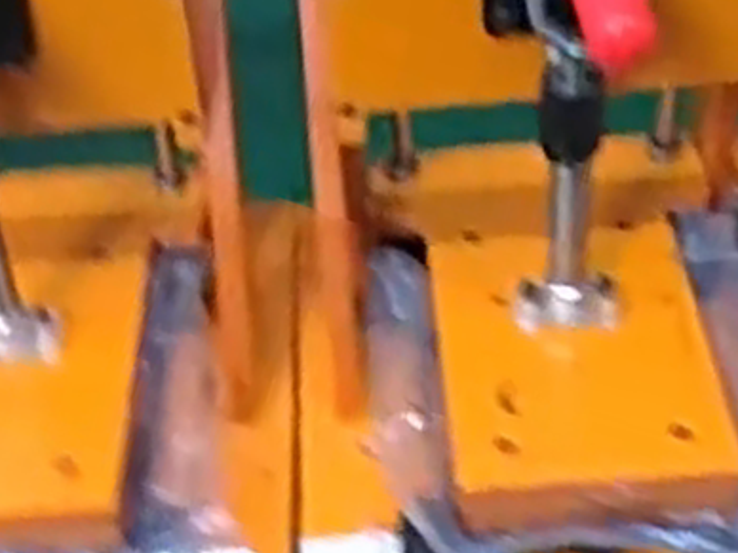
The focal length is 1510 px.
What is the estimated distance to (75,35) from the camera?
0.554 m

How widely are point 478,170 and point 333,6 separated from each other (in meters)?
0.149

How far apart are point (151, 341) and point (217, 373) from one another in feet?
0.140

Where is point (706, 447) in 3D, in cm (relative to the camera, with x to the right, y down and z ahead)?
(12.1, 6.1, 55.4)

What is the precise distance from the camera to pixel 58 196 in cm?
62.6

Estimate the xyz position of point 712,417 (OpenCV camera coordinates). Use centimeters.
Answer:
(12.6, 5.1, 56.4)

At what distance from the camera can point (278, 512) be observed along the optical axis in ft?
1.973

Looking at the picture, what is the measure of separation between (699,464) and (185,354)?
217 millimetres

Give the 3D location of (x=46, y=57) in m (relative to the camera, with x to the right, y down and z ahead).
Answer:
(-0.121, -0.082, 0.557)

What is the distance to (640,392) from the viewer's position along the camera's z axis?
573mm

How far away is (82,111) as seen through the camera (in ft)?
1.883

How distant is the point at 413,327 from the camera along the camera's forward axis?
2.055 ft

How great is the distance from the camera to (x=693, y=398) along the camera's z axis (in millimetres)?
570

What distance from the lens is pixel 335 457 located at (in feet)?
2.028

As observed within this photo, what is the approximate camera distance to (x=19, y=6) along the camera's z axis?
54.1 centimetres
